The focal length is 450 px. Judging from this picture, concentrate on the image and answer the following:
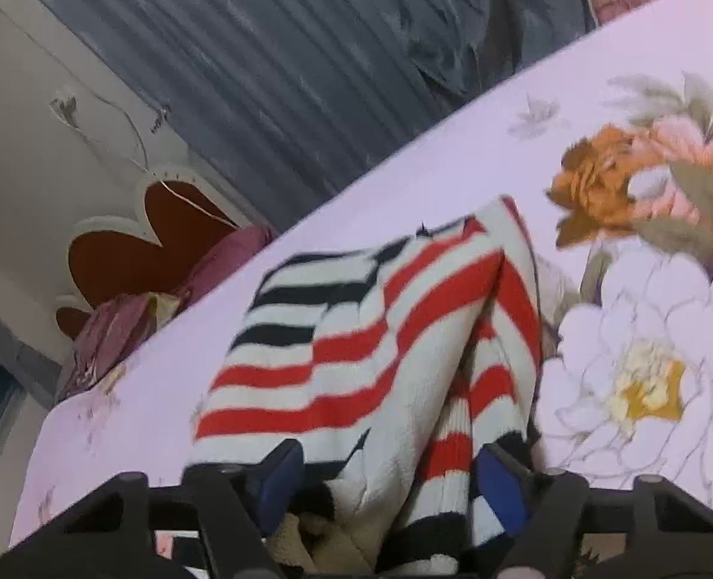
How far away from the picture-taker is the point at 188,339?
56.9 centimetres

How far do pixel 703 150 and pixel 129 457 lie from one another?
2.073ft

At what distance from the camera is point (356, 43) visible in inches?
49.15

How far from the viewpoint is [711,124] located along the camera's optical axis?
0.661 feet

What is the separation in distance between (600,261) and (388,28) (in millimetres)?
1260

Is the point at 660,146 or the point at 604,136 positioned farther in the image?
the point at 604,136

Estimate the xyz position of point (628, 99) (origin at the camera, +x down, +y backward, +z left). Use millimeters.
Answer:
(-151, -272, -199)

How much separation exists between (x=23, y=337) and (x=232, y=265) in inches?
56.96

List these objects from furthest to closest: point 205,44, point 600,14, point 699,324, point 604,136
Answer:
1. point 205,44
2. point 600,14
3. point 604,136
4. point 699,324

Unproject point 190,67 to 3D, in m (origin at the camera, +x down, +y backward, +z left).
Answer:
(-0.760, -1.311, 0.565)

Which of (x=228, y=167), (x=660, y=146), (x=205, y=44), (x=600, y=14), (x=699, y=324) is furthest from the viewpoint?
(x=228, y=167)

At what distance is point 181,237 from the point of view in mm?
1761

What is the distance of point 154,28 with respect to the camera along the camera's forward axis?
3.975 feet

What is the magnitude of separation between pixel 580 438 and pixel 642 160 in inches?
7.11

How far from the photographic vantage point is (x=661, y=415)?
141 millimetres

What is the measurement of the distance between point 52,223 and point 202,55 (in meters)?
1.130

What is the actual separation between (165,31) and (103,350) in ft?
3.715

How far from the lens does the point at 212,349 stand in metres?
0.491

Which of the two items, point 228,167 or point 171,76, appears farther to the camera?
point 228,167

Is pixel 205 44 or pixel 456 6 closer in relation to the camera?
pixel 456 6

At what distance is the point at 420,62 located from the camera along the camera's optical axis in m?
1.244

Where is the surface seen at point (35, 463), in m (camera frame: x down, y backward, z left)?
(0.351, -0.750, 0.724)

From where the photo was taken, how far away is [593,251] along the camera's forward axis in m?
0.218
